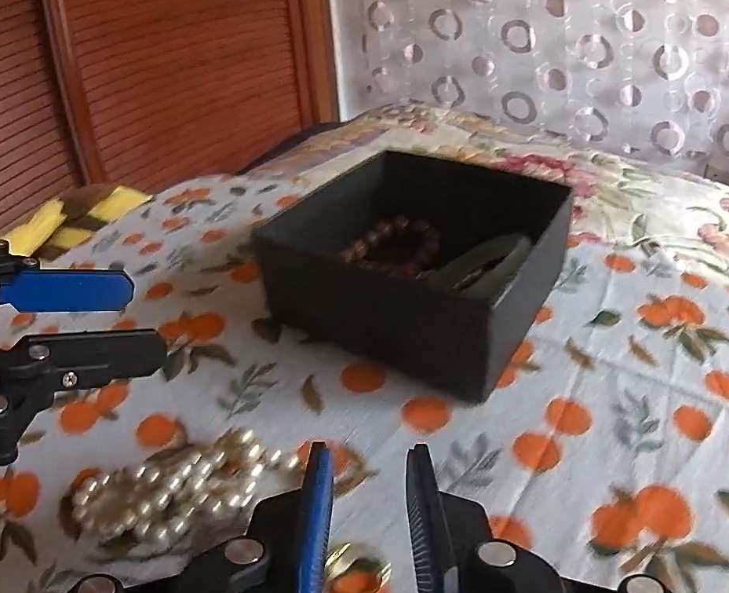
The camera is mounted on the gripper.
### how far between point (336, 232) and point (567, 399)
Give it in cm.
16.2

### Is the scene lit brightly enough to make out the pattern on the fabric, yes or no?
Yes

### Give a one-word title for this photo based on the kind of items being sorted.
Jewelry

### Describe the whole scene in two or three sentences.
An open black box holding a beaded bracelet and a greenish band sits on a white cloth printed with oranges and leaves. A string of pearly beads and a shiny gold-coloured item lie near the gripper's jaws, with another gripper reaching in from the left. Behind are reddish-brown slatted doors, a floral cover and a pale curtain or wall covering with a circle pattern.

### Which is farther away in this picture, point (389, 72) or the point seen at (74, 216)?
point (389, 72)

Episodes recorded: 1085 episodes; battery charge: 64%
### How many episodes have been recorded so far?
So far, 1085 episodes have been recorded.

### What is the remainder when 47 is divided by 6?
The remainder is 5.

### Between the point seen at (74, 216) and the black box seen at (420, 322), what's the distance in cm?
56.9

